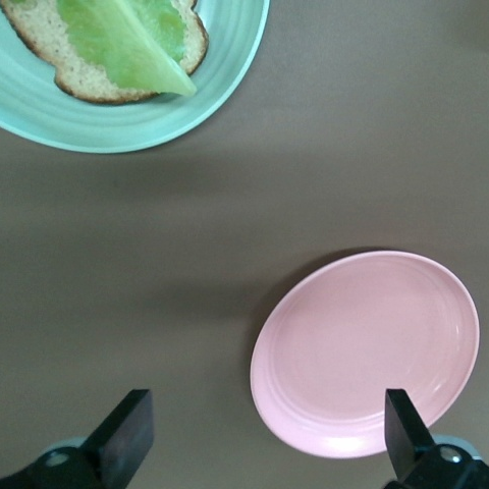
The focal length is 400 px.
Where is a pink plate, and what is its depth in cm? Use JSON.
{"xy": [378, 321], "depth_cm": 33.8}
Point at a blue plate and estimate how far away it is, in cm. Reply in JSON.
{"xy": [11, 91], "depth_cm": 22.3}
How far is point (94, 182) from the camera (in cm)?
26.0
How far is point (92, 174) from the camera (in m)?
0.258
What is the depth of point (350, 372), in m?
0.351
